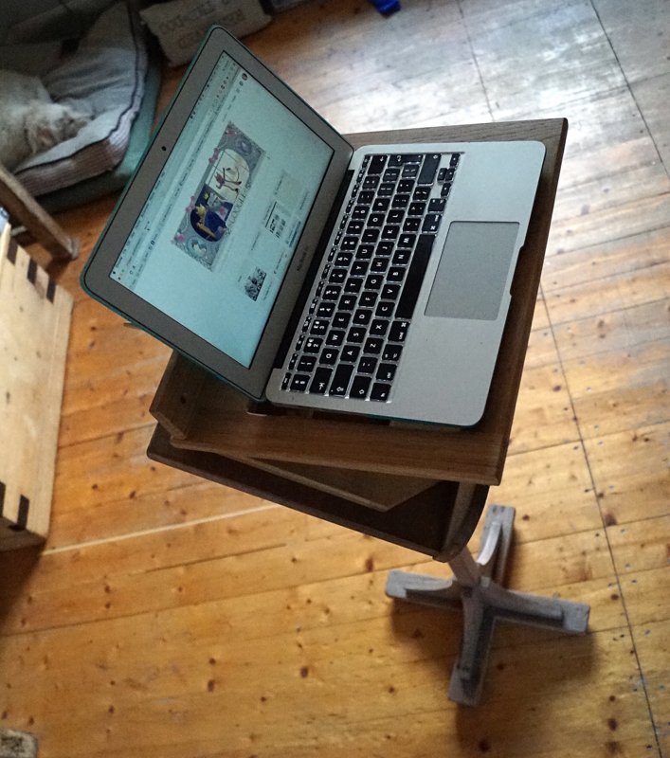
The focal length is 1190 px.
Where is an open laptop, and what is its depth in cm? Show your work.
Pixel: (316, 251)
Edges: (127, 187), (506, 312)
Size in the image = √((506 − 127)² + (312 − 187)²) = 399 px
Real size ≈ 39.9 cm
Depth = focal length × real size ÷ size in the image = 1190 × 39.9 ÷ 399 = 119.0 cm
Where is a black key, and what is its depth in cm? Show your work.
Pixel: (415, 276)
Edges: (402, 317), (428, 234)
Size in the image = √((428 − 402)² + (317 − 234)²) = 87 px
Real size ≈ 8.8 cm
Depth = focal length × real size ÷ size in the image = 1190 × 8.8 ÷ 87 = 120.4 cm
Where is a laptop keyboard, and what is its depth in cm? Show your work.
Pixel: (372, 278)
Edges: (327, 395), (420, 154)
Size in the image = √((420 − 327)² + (395 − 154)²) = 258 px
Real size ≈ 26.5 cm
Depth = focal length × real size ÷ size in the image = 1190 × 26.5 ÷ 258 = 122.2 cm
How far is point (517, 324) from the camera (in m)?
1.116
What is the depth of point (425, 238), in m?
1.223
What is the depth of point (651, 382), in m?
1.778
